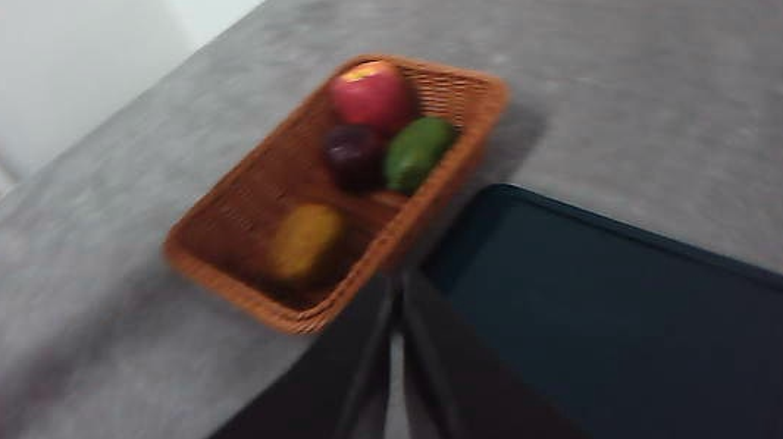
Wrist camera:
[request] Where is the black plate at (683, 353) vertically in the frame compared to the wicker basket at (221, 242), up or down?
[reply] Down.
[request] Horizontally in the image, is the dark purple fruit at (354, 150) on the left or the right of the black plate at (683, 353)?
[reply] Left.
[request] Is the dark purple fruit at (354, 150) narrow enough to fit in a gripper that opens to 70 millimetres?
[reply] Yes.
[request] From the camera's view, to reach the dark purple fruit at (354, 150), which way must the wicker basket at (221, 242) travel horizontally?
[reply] Right.
